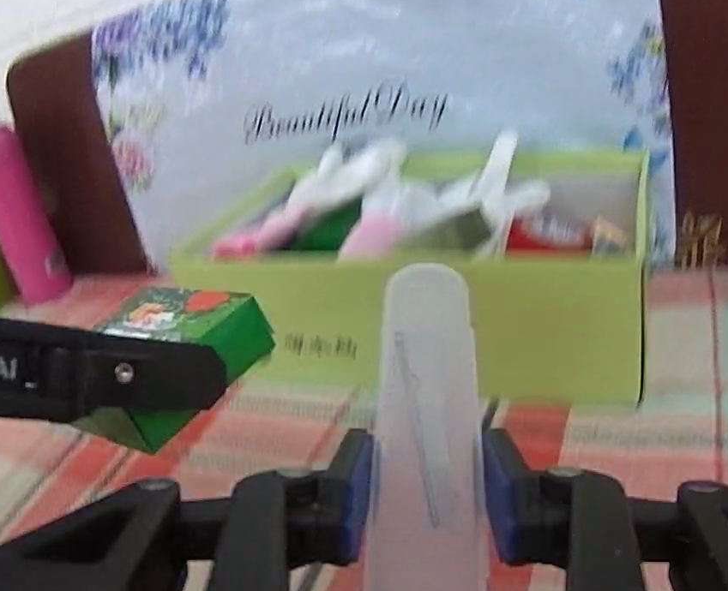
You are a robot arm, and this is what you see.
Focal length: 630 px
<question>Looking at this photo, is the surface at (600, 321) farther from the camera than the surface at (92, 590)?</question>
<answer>Yep</answer>
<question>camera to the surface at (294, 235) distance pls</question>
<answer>Around 36.9 centimetres.</answer>
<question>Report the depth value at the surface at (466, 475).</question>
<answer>Maybe 12.4 centimetres.</answer>
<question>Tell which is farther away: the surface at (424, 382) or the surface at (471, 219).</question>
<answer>The more distant is the surface at (471, 219).</answer>
